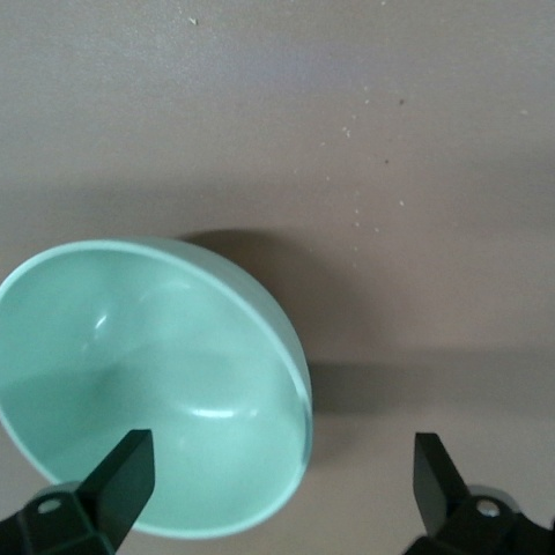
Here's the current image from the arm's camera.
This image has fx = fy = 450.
**State the gripper-frame displacement from the fingertips to the green bowl @ (141, 382).
[A] 77 millimeters to the right, 1 millimeter up, 63 millimeters forward
[B] 77 millimeters to the left, 1 millimeter up, 63 millimeters forward**
[B]

